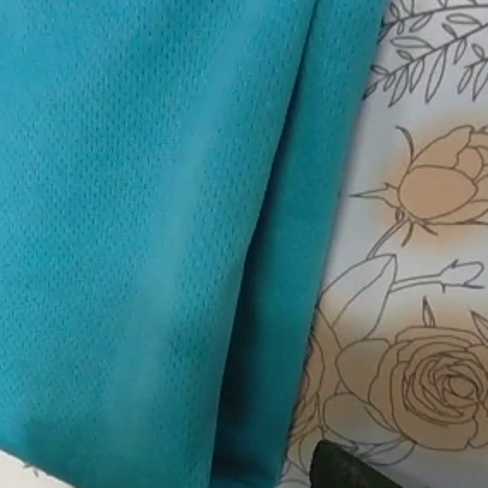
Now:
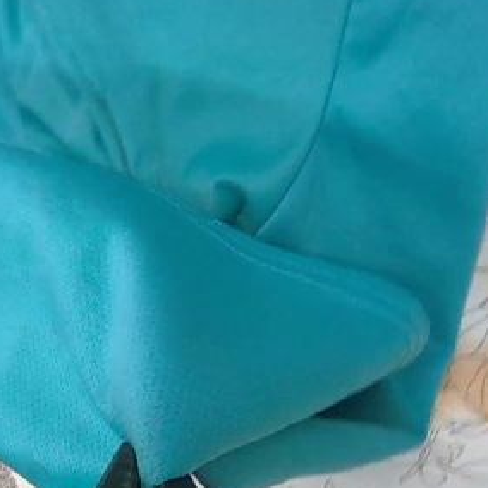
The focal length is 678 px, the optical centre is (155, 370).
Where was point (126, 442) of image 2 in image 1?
moved
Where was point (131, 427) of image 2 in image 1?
moved
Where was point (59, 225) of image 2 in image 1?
out of view
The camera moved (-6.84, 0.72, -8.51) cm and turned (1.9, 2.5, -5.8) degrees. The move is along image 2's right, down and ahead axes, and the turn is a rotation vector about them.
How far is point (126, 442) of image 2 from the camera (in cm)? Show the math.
Match in image 1: it moved, so can't triangulate
Depth ≈ 14.4 cm
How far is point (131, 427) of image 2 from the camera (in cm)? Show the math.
Match in image 1: it moved, so can't triangulate
Depth ≈ 14.3 cm
